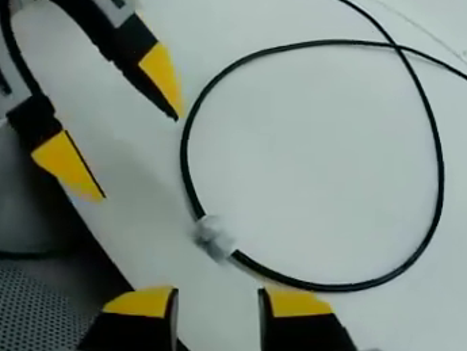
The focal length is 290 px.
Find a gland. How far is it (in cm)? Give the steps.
Position in the image: (213, 239)
Opposite edges: (201, 219), (227, 259)
Size in the image = √((227 - 201)² + (259 - 219)²) = 48 px
True size ≈ 3.3 cm
Distance = focal length × true size / size in the image = 290 × 3.3 / 48 = 19.9 cm
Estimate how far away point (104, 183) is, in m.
0.232
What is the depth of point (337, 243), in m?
0.207
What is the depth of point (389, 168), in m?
0.239
